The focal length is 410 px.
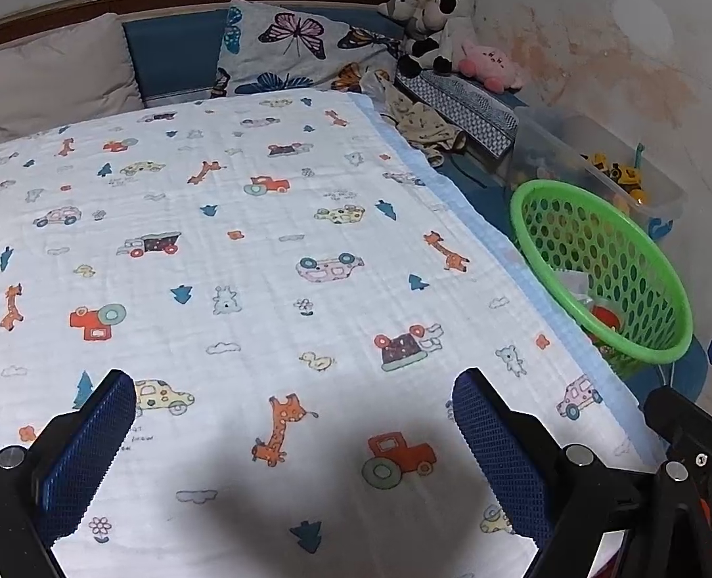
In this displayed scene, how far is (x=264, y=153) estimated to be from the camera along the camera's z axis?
1.437 feet

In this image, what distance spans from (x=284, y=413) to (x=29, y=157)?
0.48 meters

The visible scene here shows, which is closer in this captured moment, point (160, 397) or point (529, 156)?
point (160, 397)

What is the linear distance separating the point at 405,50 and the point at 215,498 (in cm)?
144.6

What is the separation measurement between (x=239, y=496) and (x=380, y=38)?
1406 mm

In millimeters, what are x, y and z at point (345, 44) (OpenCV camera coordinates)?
(-10, -777, 1125)

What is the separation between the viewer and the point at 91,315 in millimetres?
249

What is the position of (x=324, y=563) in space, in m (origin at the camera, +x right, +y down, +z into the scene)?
(-0.010, 0.142, 0.173)

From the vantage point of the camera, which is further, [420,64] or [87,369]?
[420,64]

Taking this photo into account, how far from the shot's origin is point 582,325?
0.32 metres

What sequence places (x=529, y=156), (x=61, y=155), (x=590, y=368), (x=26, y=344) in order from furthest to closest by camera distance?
(x=529, y=156), (x=61, y=155), (x=590, y=368), (x=26, y=344)

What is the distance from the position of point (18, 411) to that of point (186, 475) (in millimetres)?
125

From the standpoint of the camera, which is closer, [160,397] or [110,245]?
[160,397]

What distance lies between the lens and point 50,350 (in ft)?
0.73

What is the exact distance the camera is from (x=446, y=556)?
183 millimetres

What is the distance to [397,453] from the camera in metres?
0.23

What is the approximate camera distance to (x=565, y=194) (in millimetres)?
473

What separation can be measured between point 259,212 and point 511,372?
25.5 cm

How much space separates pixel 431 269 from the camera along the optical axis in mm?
338

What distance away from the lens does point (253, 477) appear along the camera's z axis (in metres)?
0.20

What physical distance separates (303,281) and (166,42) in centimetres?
111.8

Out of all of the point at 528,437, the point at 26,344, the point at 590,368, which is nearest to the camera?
the point at 528,437

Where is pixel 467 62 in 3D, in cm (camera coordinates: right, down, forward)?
(39.0, -71.5, 113.0)
